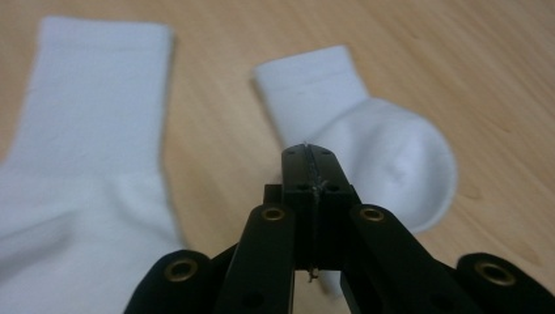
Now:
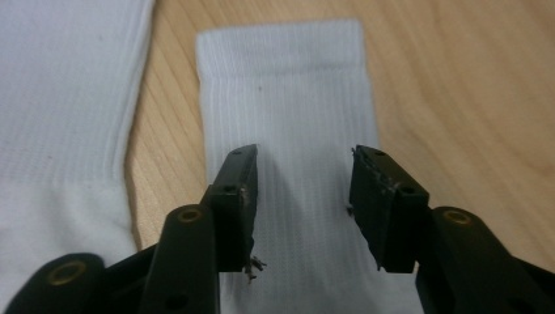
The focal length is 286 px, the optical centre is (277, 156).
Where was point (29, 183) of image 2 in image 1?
[89, 178]
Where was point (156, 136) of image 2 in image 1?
[179, 140]
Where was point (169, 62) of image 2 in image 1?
[184, 91]
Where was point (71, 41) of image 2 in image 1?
[112, 80]
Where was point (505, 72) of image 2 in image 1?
[401, 89]
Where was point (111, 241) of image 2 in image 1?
[156, 212]
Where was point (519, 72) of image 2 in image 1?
[409, 88]
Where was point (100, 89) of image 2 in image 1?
[137, 111]
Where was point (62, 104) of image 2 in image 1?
[109, 122]
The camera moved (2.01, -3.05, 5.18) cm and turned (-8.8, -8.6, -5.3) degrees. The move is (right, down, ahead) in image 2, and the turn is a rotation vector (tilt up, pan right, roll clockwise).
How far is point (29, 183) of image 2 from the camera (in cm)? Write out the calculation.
Match in image 1: (89, 178)
Lens distortion: small
Without the rotation = (89, 178) rotated by (8.8, 8.6, 5.3) degrees = (146, 120)
Shift in x = 146 - 29 = 117 px
Pixels from centre = 146 - 277 = -131 px
Depth = (focal length * move right - pixels from centre * move ahead) / shift = (286 * 2.01 - (-131) * 5.18) / 117 = (574.86 - (-678.58)) / 117 = 1253.44 / 117 = 10.7 cm
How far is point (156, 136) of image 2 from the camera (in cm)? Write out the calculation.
Match in image 1: (179, 140)
Lens distortion: small
Without the rotation = (179, 140) rotated by (8.8, 8.6, 5.3) degrees = (227, 90)
Shift in x = 227 - 156 = 71 px
Pixels from centre = 227 - 277 = -50 px
Depth = (focal length * move right - pixels from centre * move ahead) / shift = (286 * 2.01 - (-50) * 5.18) / 71 = (574.86 - (-259)) / 71 = 833.86 / 71 = 11.7 cm
